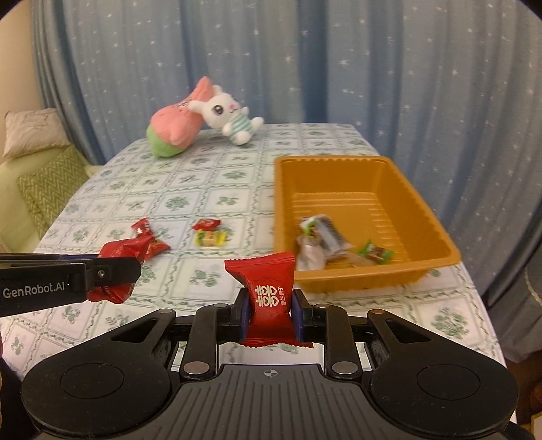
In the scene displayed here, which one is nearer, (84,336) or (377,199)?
(84,336)

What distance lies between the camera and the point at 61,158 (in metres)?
0.975

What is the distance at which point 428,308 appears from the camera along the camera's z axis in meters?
0.256

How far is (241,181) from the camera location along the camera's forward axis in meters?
0.496

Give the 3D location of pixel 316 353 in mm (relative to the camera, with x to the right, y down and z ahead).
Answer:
(48, 121, 236)

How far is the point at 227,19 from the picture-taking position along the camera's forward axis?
64.1 centimetres

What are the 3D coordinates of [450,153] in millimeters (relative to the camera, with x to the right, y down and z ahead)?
(637, -284, 696)

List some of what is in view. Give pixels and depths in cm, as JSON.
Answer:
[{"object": "red double-happiness candy", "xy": [267, 290], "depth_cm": 13.0}, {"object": "orange tray", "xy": [437, 260], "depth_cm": 23.0}, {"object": "floral tablecloth", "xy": [210, 189], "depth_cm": 48.3}]

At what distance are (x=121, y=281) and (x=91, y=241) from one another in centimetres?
34.7

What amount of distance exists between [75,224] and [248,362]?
48.2 centimetres

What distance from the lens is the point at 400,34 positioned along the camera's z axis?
55.3 cm

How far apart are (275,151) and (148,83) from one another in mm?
746

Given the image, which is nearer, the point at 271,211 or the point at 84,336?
the point at 84,336

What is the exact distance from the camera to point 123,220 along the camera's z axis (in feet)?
1.426

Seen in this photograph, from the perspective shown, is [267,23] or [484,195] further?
[484,195]

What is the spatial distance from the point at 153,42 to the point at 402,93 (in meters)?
0.976

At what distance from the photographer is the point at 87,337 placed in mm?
248

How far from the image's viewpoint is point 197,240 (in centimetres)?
37.2
